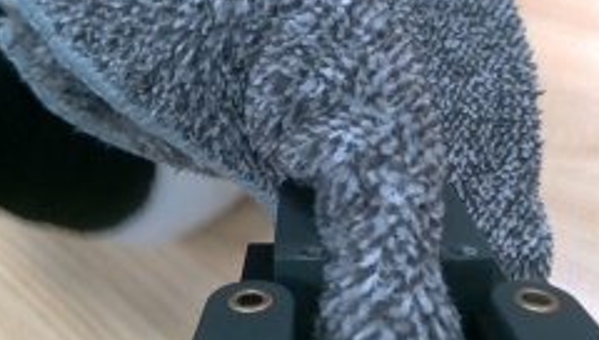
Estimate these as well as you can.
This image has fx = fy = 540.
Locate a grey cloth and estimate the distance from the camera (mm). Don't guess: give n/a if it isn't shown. (313,108), 91 millimeters
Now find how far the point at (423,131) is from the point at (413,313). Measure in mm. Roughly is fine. 32 millimeters
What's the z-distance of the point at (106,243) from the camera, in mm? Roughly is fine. 231 millimeters
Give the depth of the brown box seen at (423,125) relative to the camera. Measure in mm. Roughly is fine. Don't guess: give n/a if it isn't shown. n/a
